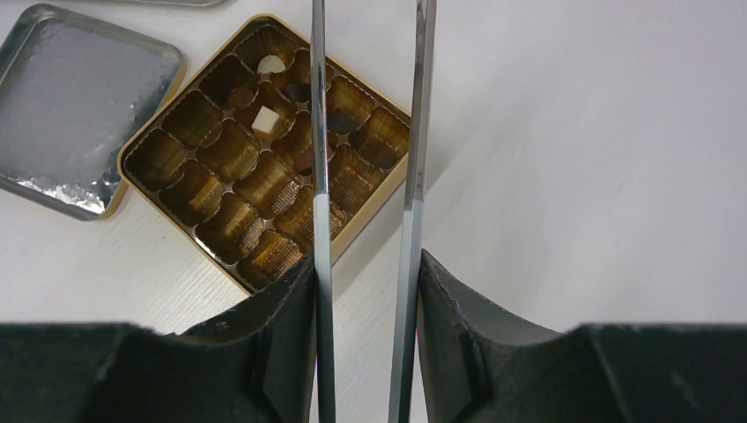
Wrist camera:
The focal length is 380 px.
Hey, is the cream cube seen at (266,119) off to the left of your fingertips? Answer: yes
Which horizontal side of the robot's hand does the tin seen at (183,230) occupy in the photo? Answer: left
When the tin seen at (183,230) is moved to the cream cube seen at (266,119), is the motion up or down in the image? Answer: up
